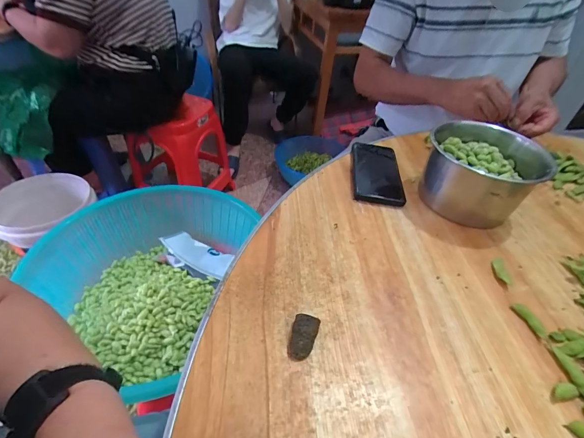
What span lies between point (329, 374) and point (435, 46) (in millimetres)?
756

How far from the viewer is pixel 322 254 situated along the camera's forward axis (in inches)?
14.82

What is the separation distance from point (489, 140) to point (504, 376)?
1.121 feet

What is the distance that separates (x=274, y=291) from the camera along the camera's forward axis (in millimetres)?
334

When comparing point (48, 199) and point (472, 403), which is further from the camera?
point (48, 199)

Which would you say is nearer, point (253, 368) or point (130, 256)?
point (253, 368)

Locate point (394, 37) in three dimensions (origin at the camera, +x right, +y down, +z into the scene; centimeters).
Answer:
(24.8, -43.6, 74.8)

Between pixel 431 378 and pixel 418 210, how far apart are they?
24.1 centimetres

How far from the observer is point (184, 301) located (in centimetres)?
53.9

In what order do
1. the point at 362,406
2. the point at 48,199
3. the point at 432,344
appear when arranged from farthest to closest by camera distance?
the point at 48,199
the point at 432,344
the point at 362,406

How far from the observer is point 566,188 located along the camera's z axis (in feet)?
1.727

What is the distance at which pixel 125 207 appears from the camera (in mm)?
644

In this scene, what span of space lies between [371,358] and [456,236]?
22.4 centimetres

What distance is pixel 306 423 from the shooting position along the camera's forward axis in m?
0.246

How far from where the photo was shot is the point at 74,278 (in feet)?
2.034

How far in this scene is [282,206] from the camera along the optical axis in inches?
17.07

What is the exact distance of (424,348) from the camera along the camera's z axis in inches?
11.87

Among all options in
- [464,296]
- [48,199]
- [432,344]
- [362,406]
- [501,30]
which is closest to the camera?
[362,406]

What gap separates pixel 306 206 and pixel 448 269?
7.71 inches

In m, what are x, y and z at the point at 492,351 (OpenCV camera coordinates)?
(0.195, 0.129, 0.302)

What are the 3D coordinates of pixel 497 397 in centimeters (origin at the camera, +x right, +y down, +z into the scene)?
(17.9, 15.6, 27.1)

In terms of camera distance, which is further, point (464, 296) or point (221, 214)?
point (221, 214)

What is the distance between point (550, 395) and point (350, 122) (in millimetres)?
1754
